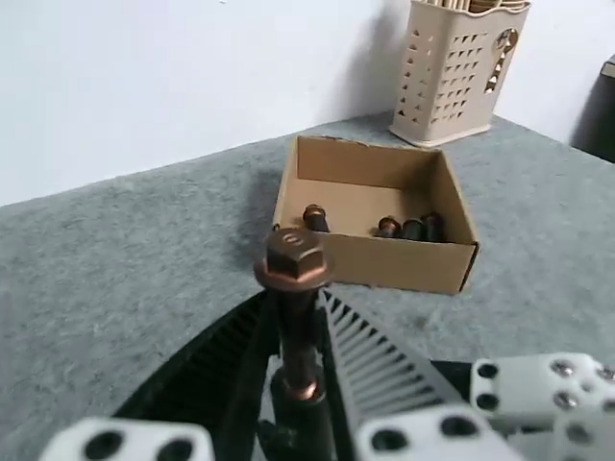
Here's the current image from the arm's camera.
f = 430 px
Does the box located at 370,262 or the beige perforated holder located at 452,67 sit farther from the camera? -> the beige perforated holder
camera distance: the copper bolt located at 293,279 less than the surface at 395,387? -> no
How far does the camera sit from the surface at 71,341? -> 286 millimeters
I want the depth gap: how far behind the surface at 232,433 is the surface at 136,340? -> 208 millimeters
Guess how far the surface at 555,60 is from the lens. -> 748 millimeters
How far is the surface at 28,23 from where the picture was taken? -> 336 millimeters
Work out how far the surface at 561,24 is from the camera's viewpoint. -> 702 millimeters
Could you tell me how far apart the copper bolt located at 293,279 and the beige perforated holder located at 452,67 really are? -> 435 millimeters
